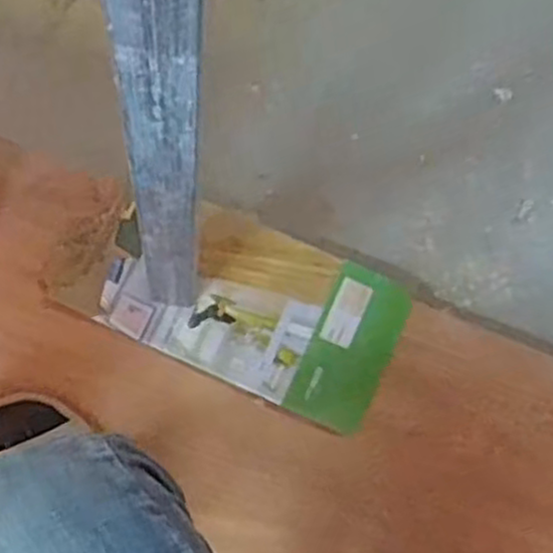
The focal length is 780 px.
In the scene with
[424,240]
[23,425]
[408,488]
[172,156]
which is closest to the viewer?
[172,156]

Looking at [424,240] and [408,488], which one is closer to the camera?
[408,488]

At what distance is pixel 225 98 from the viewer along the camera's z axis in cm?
104.2

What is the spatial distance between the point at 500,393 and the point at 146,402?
16.13 inches

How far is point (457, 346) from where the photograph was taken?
36.48 inches

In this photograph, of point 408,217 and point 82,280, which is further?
point 408,217

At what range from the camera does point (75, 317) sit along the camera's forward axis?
0.875 m

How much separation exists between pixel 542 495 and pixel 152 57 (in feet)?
2.368

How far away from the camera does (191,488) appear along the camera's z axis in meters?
0.858

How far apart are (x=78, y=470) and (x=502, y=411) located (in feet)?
2.160

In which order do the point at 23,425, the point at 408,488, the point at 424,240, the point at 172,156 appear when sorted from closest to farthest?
1. the point at 172,156
2. the point at 23,425
3. the point at 408,488
4. the point at 424,240

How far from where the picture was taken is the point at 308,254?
93.9cm

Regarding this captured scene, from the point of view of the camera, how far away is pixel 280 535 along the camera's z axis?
85.1cm

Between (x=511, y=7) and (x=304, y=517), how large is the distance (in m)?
0.732

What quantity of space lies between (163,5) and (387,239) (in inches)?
28.64

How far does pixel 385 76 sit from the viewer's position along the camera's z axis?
1107 millimetres

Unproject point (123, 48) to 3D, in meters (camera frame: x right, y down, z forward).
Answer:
(-0.081, -0.118, 0.412)

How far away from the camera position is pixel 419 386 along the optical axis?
91.5cm

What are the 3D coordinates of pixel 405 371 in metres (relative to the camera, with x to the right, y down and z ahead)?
(0.146, 0.113, 0.916)

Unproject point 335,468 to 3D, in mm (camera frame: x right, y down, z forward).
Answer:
(65, 221, 877)

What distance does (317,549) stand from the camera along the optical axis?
0.854 m

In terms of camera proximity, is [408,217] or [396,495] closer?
[396,495]

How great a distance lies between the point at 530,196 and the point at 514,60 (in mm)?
180
